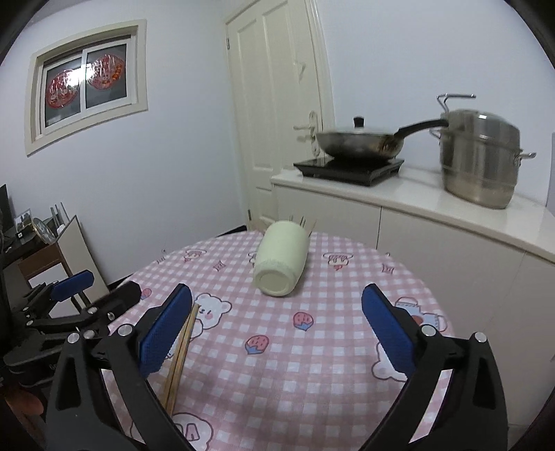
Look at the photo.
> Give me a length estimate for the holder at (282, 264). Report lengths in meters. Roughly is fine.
Roughly 0.12 m at its longest.
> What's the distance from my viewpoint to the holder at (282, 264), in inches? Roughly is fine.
Its depth is about 11 in.
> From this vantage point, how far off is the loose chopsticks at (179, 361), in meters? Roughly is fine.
The depth is 0.20 m.
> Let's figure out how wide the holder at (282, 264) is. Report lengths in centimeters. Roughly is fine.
I'd say 7 cm.
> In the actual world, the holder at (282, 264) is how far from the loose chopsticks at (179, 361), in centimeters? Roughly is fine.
They're about 18 cm apart.
